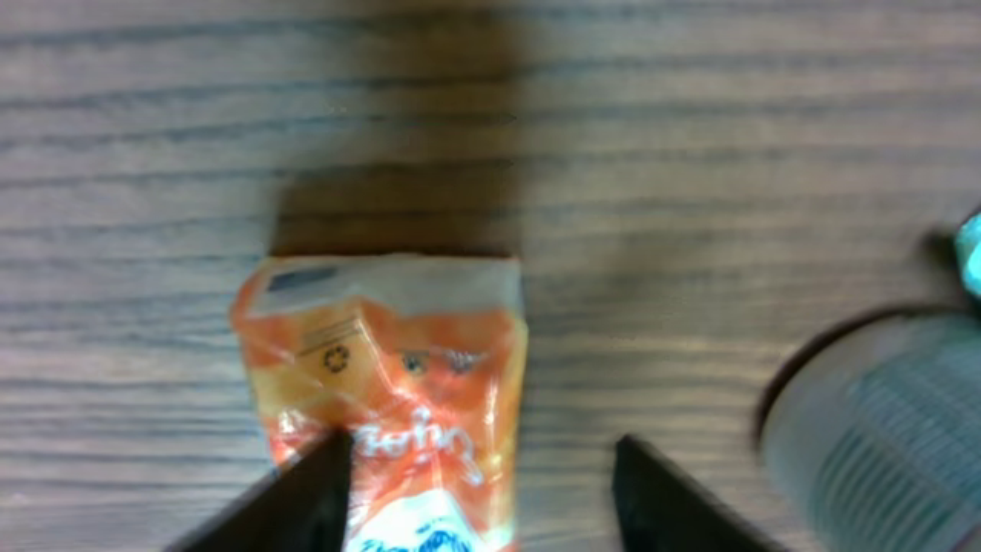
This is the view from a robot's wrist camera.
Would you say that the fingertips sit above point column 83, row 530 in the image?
Yes.
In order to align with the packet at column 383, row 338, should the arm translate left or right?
Left.
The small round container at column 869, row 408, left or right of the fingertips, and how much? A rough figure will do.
About 85 mm right.
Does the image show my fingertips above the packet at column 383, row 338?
No.
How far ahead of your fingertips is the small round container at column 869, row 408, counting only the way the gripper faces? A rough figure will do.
Looks like 16 mm.
